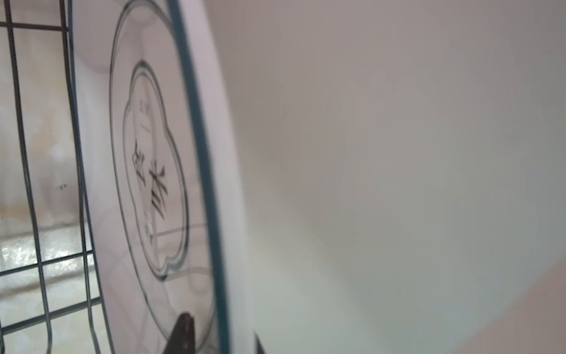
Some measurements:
Which is the more distant of the spot at <114, 84> and the spot at <89, 186>?
the spot at <89, 186>
Which object has the greater depth, the spot at <38, 136> or the spot at <530, 346>?
the spot at <38, 136>
closer to camera: the spot at <111, 129> or the spot at <64, 152>?
the spot at <111, 129>
For this image, determine the depth of the spot at <71, 218>.
0.192 meters
I need the actual distance from the spot at <64, 152> to the spot at <111, 129>, not the on-screen one.
0.084 meters
